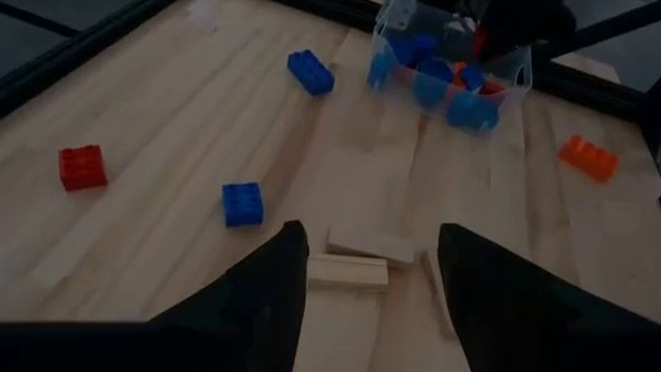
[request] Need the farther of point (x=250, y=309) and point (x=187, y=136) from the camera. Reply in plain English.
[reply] Point (x=187, y=136) is the more distant one.
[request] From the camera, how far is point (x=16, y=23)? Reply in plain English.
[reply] Point (x=16, y=23) sits about 182 centimetres away.
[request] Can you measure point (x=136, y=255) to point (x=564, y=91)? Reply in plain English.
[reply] Approximately 63 centimetres.
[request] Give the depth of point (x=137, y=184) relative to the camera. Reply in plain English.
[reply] The camera is 36 centimetres from point (x=137, y=184).
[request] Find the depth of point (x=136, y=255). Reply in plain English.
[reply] About 32 centimetres.
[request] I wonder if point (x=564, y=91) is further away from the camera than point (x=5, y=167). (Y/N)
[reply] Y
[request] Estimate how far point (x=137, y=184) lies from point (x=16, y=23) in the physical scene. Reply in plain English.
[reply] About 206 centimetres apart.
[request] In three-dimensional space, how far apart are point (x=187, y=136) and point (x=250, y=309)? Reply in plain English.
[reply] 38 centimetres or so.
